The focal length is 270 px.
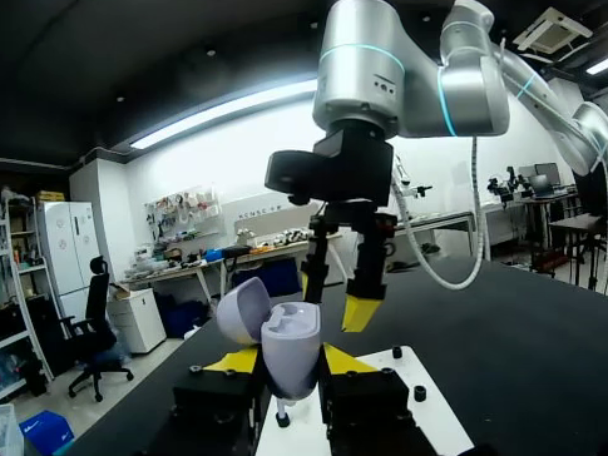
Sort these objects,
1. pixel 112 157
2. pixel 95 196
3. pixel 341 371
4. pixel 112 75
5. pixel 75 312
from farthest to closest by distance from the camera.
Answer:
pixel 112 157
pixel 95 196
pixel 112 75
pixel 75 312
pixel 341 371

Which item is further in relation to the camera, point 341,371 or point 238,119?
point 238,119

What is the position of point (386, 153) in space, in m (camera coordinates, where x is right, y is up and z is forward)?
(0.079, 0.072, 0.238)

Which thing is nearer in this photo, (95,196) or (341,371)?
(341,371)

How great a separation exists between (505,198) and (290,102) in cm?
285.7

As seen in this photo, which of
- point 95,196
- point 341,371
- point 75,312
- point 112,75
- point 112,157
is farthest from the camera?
point 112,157

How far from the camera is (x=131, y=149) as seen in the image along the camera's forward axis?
3217 mm

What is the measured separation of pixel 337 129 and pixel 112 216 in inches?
147.50

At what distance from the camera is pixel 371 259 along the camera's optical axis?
20.8cm

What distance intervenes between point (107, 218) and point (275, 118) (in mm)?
2584

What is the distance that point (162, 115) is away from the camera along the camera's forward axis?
111.92 inches

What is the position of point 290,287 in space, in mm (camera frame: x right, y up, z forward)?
(-149, -647, 2828)

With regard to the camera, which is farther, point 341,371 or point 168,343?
point 168,343

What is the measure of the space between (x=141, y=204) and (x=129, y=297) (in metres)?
1.71

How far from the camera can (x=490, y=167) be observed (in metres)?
2.72

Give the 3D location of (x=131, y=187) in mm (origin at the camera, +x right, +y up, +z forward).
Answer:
(-2593, 661, 3350)

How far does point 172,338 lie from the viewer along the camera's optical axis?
98.13 inches

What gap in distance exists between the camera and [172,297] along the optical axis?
2879 millimetres

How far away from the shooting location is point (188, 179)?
325.6 cm

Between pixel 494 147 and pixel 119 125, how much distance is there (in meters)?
5.11

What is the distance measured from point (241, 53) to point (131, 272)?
3.11 metres

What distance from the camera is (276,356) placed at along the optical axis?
3.65 inches

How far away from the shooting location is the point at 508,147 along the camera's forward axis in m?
2.68
